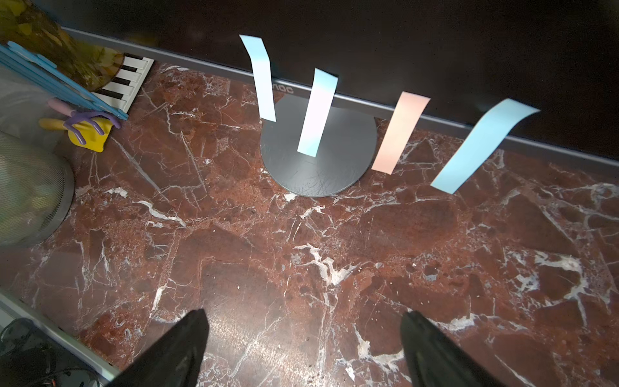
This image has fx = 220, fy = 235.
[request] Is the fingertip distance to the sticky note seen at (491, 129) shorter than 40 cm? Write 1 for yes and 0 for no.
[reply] 1
